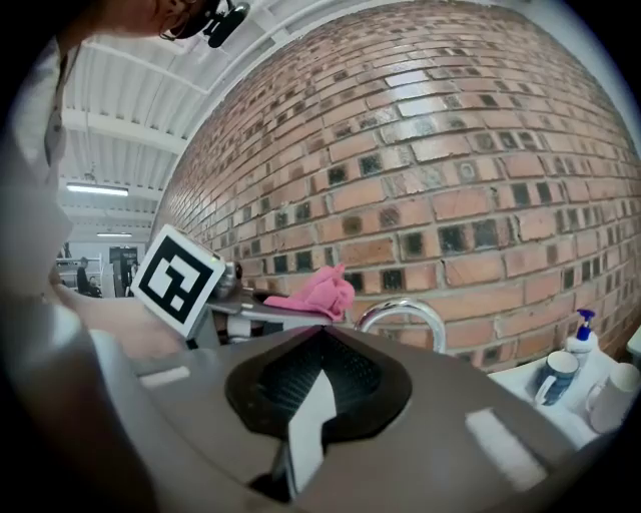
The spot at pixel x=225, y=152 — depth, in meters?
0.579
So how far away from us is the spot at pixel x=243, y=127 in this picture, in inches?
20.4
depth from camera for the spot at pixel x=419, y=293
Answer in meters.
0.248
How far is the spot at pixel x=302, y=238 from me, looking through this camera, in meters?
0.364
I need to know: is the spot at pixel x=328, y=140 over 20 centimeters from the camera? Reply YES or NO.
YES.
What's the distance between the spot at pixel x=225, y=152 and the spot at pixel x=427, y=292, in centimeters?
92.7
